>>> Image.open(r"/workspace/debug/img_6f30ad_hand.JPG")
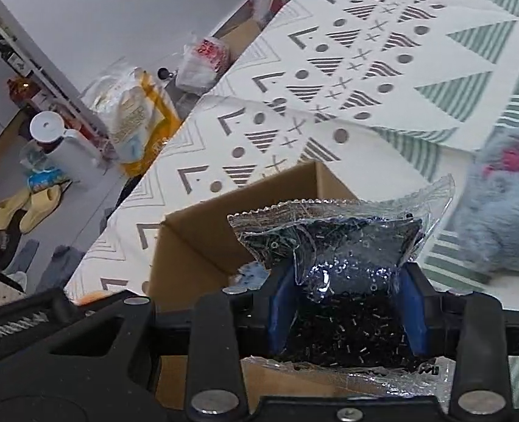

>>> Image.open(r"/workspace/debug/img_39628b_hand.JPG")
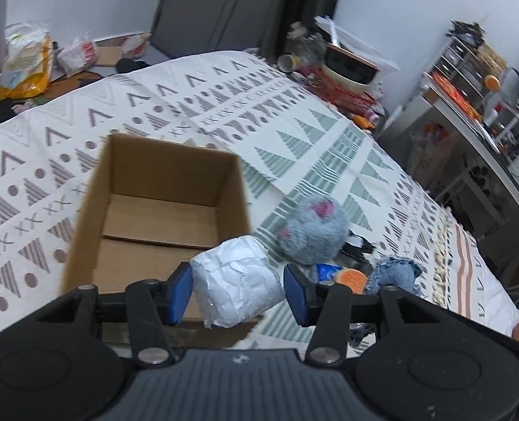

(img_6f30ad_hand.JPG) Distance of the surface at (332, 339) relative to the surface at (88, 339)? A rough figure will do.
0.08m

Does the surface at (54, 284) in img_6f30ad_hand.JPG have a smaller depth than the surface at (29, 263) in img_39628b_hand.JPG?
no

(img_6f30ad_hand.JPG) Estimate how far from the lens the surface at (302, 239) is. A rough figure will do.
0.14m

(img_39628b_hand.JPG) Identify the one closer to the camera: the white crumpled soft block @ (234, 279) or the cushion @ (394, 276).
the white crumpled soft block

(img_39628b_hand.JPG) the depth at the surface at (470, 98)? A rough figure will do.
0.75m

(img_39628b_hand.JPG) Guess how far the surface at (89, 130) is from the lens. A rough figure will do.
0.37m

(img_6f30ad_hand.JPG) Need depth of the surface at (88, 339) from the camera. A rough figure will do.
0.09m

